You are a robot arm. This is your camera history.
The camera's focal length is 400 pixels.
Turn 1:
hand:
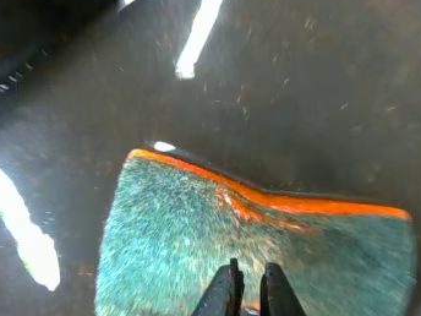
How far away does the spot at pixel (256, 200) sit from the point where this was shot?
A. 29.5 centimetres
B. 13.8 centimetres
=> B.
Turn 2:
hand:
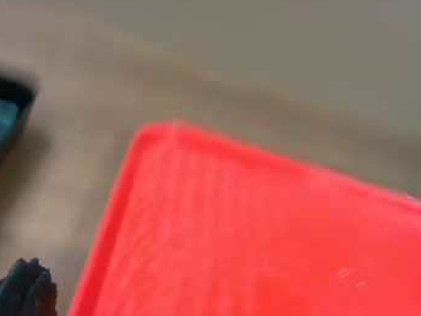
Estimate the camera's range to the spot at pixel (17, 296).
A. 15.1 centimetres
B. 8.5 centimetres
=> B.
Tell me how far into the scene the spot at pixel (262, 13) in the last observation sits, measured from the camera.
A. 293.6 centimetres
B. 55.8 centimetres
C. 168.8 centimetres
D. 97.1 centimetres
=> B.
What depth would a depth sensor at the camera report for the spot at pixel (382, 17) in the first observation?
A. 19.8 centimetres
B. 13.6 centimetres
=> B.
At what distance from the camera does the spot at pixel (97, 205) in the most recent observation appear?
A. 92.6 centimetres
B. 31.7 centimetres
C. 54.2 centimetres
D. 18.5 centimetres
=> B.
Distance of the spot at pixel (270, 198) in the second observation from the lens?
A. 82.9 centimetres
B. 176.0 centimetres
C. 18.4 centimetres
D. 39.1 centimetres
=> D.
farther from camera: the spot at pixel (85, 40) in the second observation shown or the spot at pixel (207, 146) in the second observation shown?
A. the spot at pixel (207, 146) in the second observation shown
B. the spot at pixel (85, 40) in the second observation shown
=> B.
